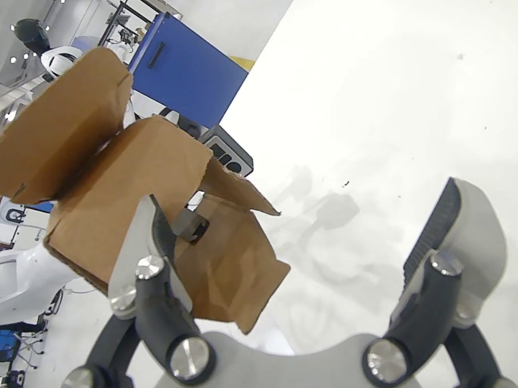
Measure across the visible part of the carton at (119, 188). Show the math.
Real span ~ 14.3 cm
Edge pixels: (30, 104), (257, 318)
Span in pixels = sqrt((257 - 30)**2 + (318 - 104)**2) = 312 px
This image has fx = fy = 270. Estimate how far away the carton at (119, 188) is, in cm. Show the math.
Distance = focal length * real span / span in pixels = 270 * 14.3 / 312 = 12.4 cm
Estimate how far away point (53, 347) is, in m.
3.558
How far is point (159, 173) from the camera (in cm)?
13.6
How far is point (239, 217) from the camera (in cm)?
18.6
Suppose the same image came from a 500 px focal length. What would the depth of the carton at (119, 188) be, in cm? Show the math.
Distance = focal length * real span / span in pixels = 500 * 14.3 / 312 = 22.9 cm
